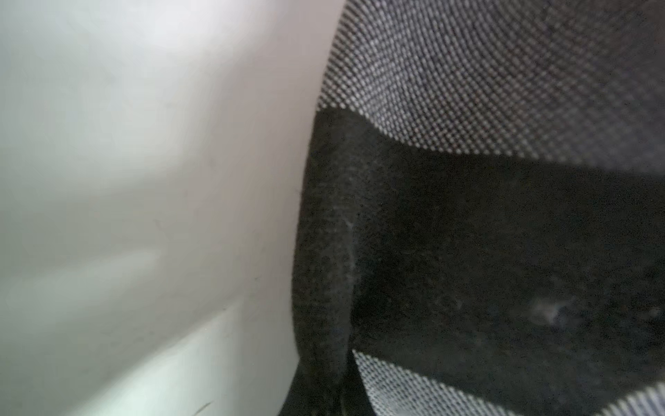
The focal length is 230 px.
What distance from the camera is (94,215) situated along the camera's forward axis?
0.233 ft

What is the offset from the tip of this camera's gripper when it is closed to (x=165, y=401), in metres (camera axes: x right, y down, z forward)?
(-0.067, 0.025, 0.000)

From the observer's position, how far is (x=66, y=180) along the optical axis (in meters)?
0.065

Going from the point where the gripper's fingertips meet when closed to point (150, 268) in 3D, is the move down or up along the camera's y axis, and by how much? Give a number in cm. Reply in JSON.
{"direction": "up", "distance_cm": 2.9}

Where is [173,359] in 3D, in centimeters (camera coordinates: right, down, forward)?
(-6.4, 6.0, 9.6)

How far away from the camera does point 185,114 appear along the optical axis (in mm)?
82

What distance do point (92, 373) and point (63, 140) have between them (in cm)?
7.1

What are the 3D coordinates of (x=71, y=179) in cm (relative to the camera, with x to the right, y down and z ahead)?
(-7.3, -0.7, 6.6)

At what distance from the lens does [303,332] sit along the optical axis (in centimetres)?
7.8

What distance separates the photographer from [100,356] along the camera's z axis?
0.257 ft

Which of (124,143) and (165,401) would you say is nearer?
(124,143)

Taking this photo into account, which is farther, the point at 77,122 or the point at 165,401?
the point at 165,401

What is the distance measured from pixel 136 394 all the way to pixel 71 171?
0.079 m

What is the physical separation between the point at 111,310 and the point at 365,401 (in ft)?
0.283

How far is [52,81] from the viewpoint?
0.197ft

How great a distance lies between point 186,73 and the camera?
0.263ft

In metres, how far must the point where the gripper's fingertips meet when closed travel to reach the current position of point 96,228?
0.087

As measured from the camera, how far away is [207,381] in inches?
4.26

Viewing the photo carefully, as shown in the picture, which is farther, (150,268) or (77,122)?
(150,268)

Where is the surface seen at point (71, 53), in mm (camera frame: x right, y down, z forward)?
(-68, -38, 62)

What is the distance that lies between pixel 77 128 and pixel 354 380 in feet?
0.336

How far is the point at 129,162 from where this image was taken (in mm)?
74
